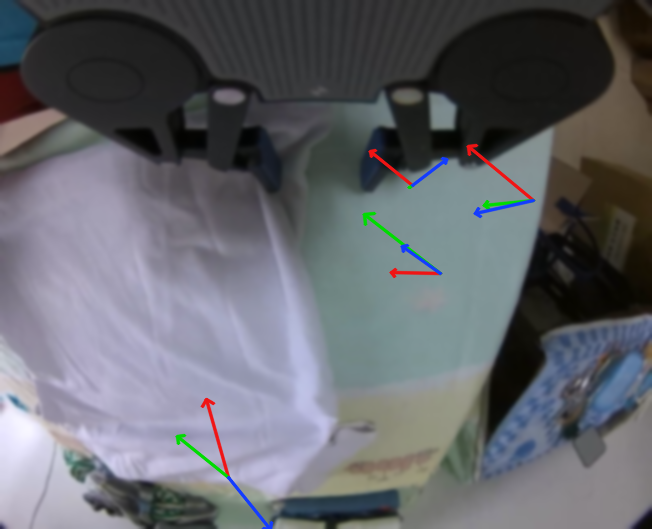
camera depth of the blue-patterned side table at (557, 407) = 14.4 inches.
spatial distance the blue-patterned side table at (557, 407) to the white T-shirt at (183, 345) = 23.4 inches.
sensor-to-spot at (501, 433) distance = 15.4 inches.
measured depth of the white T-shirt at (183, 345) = 8.9 inches.
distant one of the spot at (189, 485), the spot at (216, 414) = The spot at (189, 485).
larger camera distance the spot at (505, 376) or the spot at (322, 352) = The spot at (505, 376).
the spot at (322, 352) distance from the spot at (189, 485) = 18.4 inches.
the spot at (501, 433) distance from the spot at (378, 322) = 16.4 inches.
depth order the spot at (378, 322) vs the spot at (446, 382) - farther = The spot at (446, 382).
